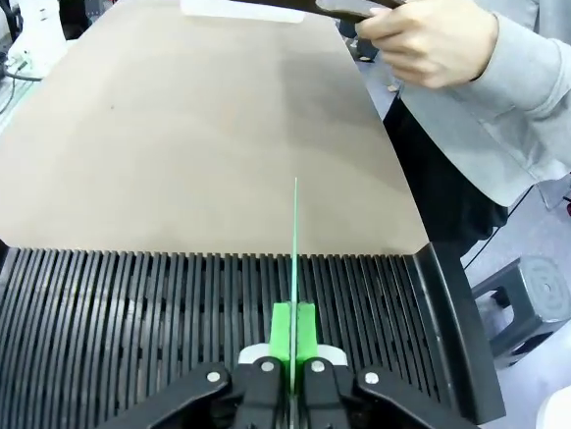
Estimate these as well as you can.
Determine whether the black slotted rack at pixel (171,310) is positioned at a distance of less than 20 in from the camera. yep
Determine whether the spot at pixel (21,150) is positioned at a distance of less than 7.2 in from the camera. nope
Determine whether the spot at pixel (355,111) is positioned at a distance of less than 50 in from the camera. yep
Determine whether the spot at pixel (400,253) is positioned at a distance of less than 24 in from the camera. yep
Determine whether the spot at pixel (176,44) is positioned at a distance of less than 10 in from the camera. nope
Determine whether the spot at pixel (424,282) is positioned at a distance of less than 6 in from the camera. nope
